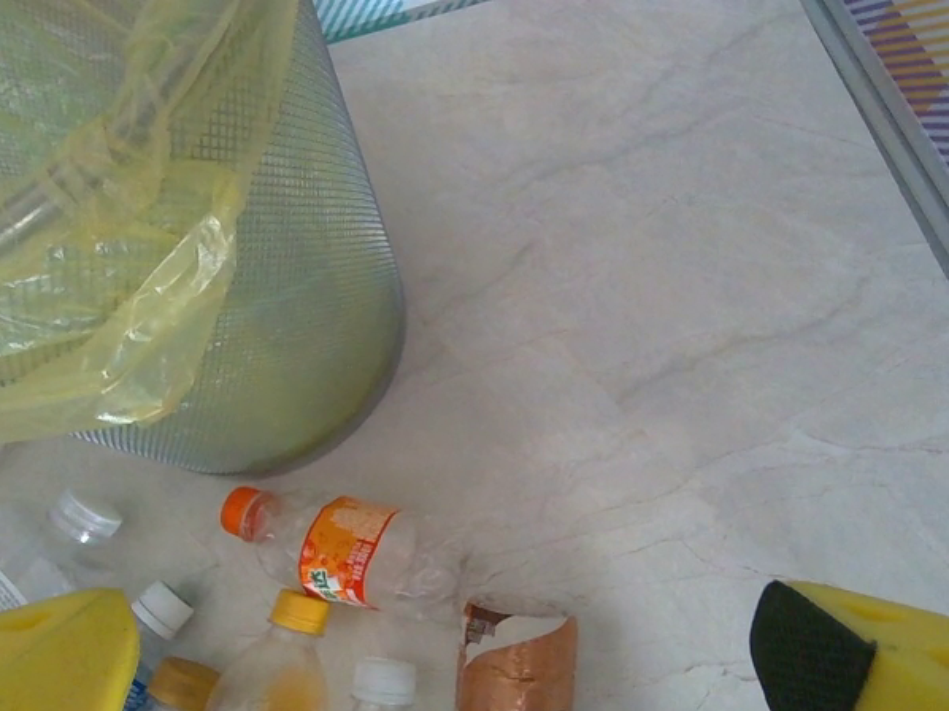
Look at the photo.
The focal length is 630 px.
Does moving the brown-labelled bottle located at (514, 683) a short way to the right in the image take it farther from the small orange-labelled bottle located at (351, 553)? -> Yes
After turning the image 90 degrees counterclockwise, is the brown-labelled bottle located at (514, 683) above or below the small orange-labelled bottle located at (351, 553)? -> Above
